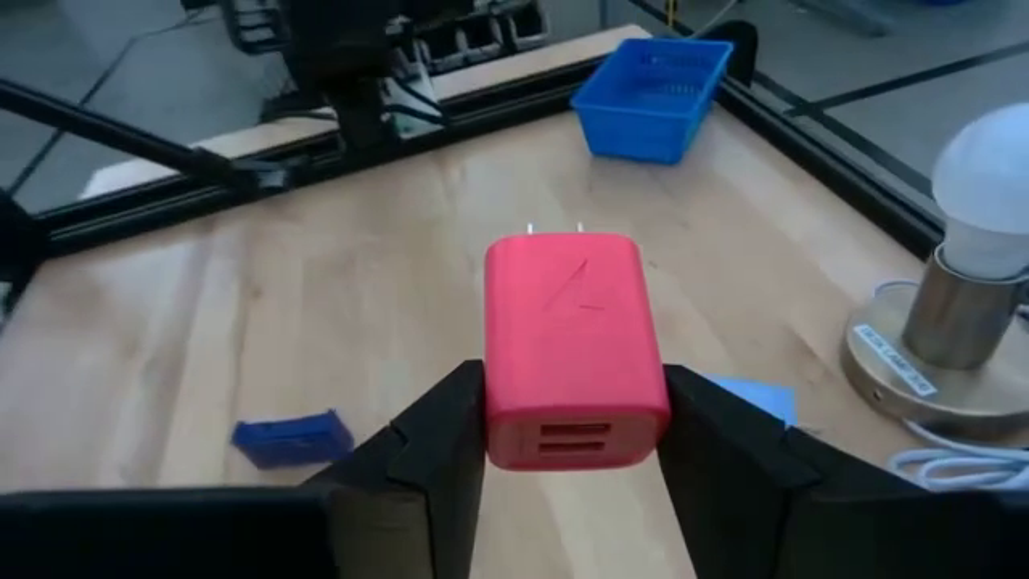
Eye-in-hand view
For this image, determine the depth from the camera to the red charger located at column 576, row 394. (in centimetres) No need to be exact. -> around 8 cm
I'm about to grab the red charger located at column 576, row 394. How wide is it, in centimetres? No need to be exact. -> around 3 cm
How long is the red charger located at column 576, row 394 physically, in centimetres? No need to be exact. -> around 4 cm
